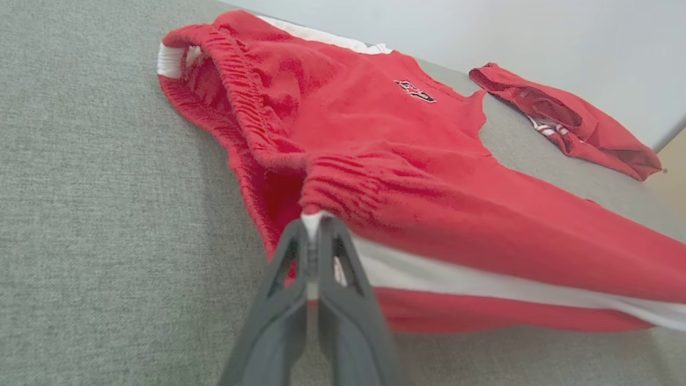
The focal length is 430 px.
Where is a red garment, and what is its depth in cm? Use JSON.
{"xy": [582, 130], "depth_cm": 47.1}
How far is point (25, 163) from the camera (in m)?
0.174
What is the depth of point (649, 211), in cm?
47.5
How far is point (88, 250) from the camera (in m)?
0.162
